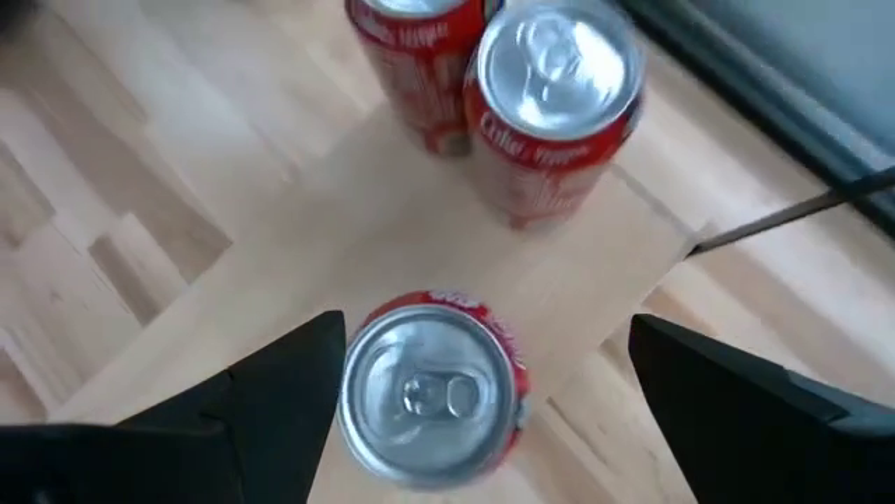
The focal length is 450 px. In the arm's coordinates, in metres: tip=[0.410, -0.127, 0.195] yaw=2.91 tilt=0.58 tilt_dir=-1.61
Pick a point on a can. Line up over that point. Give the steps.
Can: at (430, 395)
Going straight down, the gripper lands at: (503, 332)
Error right in the image ≈ -0.021 m
Error up in the image ≈ -0.018 m
Image right, in the arm's axes = (cos(yaw), sin(yaw)) = (cos(2.91), sin(2.91)) = (-0.973, 0.230)
Image up, in the arm's axes = (-sin(yaw), cos(yaw)) = (-0.230, -0.973)
Move = error right · image right + error up · image up = -0.021 · (-0.973, 0.230) + (-0.018) · (-0.230, -0.973) = (0.025, 0.013) m
Target = tip + move = (0.410, -0.127) + (0.025, 0.013) = (0.435, -0.114) m
Length of the move = √(0.025² + 0.013²) = 0.028 m
Already lined up (within 0.02 m)? 0.028 ≥ 0.02, so no
